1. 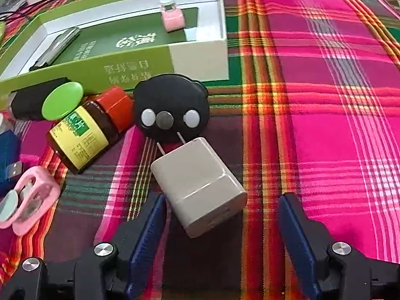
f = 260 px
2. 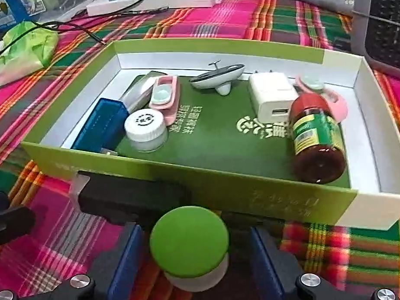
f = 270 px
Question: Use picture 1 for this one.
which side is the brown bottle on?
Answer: left

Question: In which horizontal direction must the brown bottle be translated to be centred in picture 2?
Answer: left

